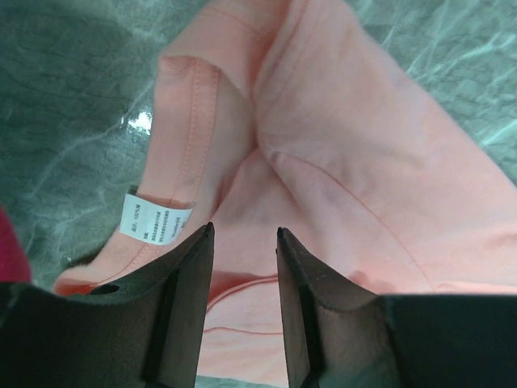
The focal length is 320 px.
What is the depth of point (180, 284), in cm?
8.6
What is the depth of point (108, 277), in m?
0.188
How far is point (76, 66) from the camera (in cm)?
13.5
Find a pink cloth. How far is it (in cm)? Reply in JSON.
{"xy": [289, 124], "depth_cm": 15.7}
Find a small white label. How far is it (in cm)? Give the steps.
Position in the image: (149, 222)
Opposite edges: (121, 214), (182, 228)
Span in the image = sqrt((182 - 121)^2 + (228 - 214)^2) = 63 px
Physical span: about 3.3 cm
Distance from the camera = focal length * physical span / span in the image = 320 * 3.3 / 63 = 16.8 cm
